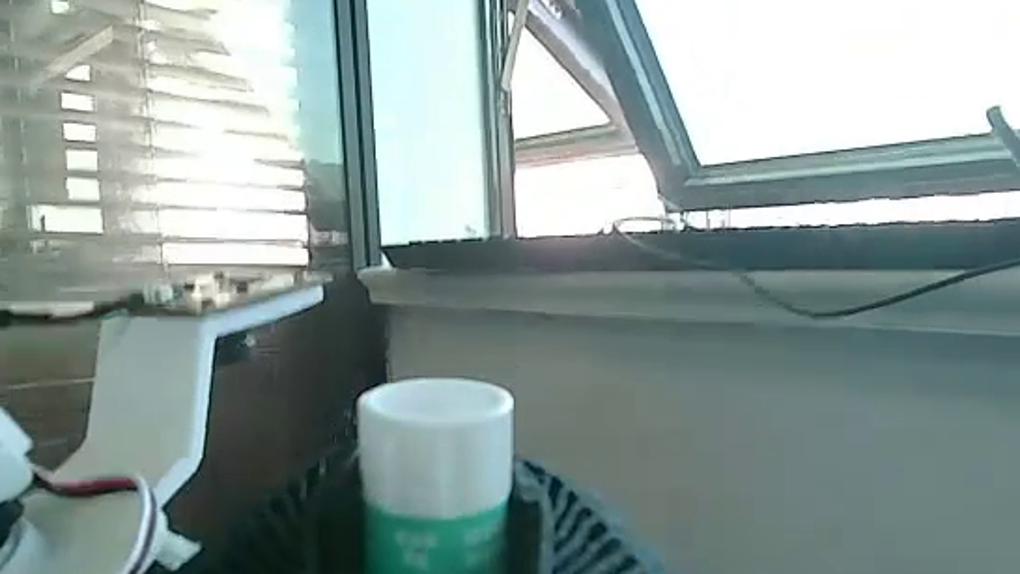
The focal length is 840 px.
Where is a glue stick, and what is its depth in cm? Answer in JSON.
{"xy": [432, 563], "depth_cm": 11.4}
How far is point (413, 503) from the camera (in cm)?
11.4
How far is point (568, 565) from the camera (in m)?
0.10
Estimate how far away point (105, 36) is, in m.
0.68
